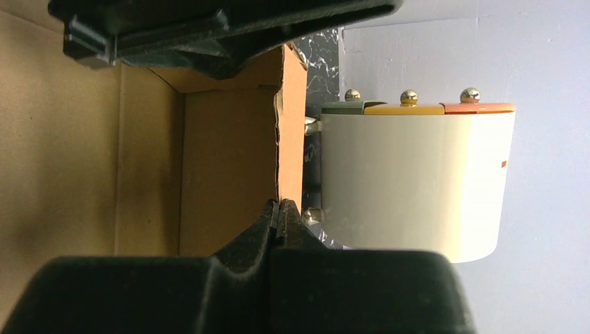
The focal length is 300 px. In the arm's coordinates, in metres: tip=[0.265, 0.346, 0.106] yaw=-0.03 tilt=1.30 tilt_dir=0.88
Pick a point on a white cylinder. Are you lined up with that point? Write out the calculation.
White cylinder: pixel (415, 167)
Where the gripper would land, going straight down: (159, 199)
Gap right in the image ≈ 0.204 m
Gap up in the image ≈ 0.018 m
Image right, in the arm's axes = (cos(yaw), sin(yaw)) = (cos(-0.03), sin(-0.03)) = (1.000, -0.030)
Image up, in the arm's axes = (-sin(yaw), cos(yaw)) = (0.030, 1.000)
Move = gap right × image right + gap up × image up = 0.204 × (1.000, -0.030) + 0.018 × (0.030, 1.000) = (0.205, 0.012) m
Target = tip + move = (0.265, 0.346) + (0.205, 0.012) = (0.470, 0.358) m
Distance to move = √(0.205² + 0.012²) = 0.205 m
Lined up (within 0.02 m)? 0.205 ≥ 0.02, so no
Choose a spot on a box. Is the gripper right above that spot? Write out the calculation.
Box: pixel (152, 153)
Where the gripper would land, going straight down: (159, 199)
Gap right in the image ≈ -0.007 m
Gap up in the image ≈ 0.028 m
Image right, in the arm's axes = (cos(yaw), sin(yaw)) = (cos(-0.03), sin(-0.03)) = (1.000, -0.030)
Image up, in the arm's axes = (-sin(yaw), cos(yaw)) = (0.030, 1.000)
Move = gap right × image right + gap up × image up = -0.007 × (1.000, -0.030) + 0.028 × (0.030, 1.000) = (-0.006, 0.028) m
Target = tip + move = (0.265, 0.346) + (-0.006, 0.028) = (0.259, 0.374) m
Distance to move = √((-0.006)² + 0.028²) = 0.029 m
Lined up (within 0.02 m)? 0.029 ≥ 0.02, so no
